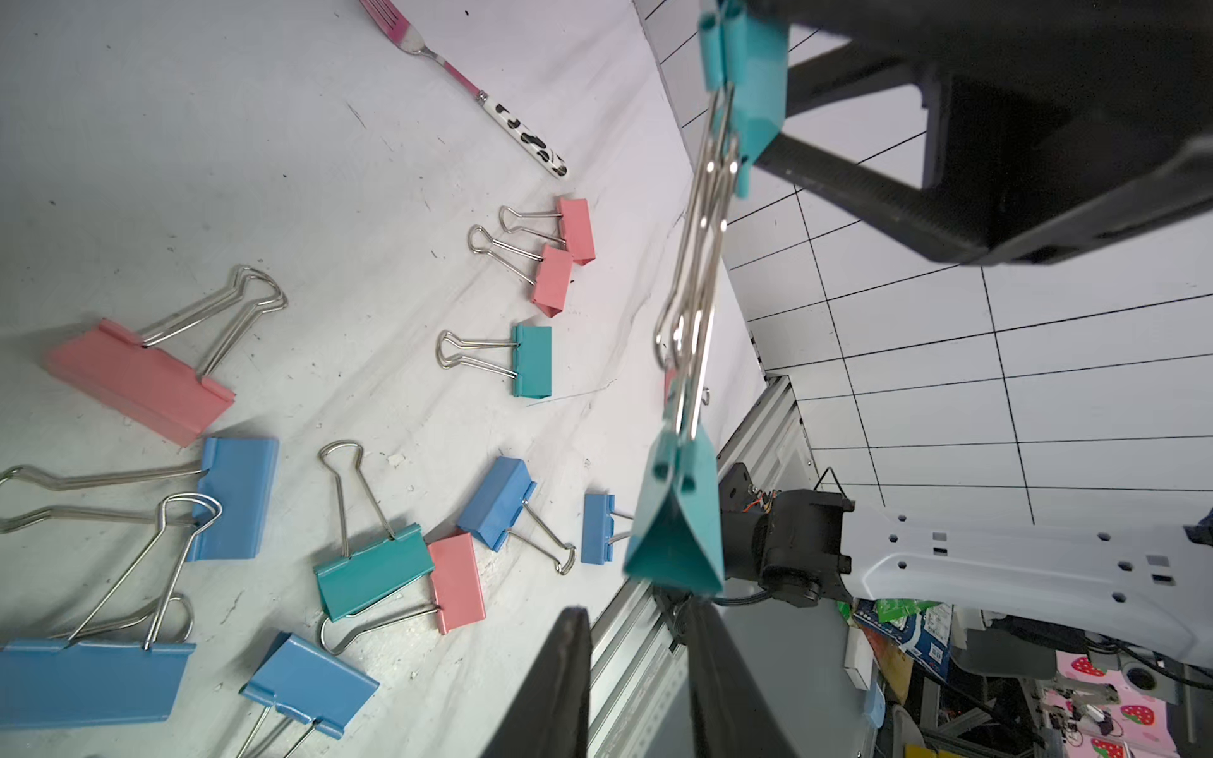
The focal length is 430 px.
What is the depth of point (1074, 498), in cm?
51.1
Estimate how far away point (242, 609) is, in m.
0.194
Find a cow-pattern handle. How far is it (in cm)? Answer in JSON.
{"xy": [494, 108], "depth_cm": 31.9}
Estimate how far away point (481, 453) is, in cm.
28.6
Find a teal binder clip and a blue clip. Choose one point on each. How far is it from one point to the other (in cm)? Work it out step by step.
Teal binder clip: pixel (356, 580), depth: about 21.5 cm
Blue clip: pixel (237, 462), depth: about 18.9 cm
Difference in the image plane: about 7.1 cm
Depth difference = 21.5 - 18.9 = 2.6 cm
Distance = sqrt(difference in the image plane^2 + depth difference^2) = sqrt(7.1^2 + 2.6^2) = 7.6 cm
